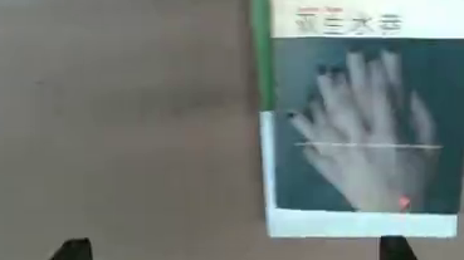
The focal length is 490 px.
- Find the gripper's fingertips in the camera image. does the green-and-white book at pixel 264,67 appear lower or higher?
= higher
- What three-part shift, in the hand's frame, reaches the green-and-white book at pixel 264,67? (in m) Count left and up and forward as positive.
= [-0.005, 0.024, 0.277]
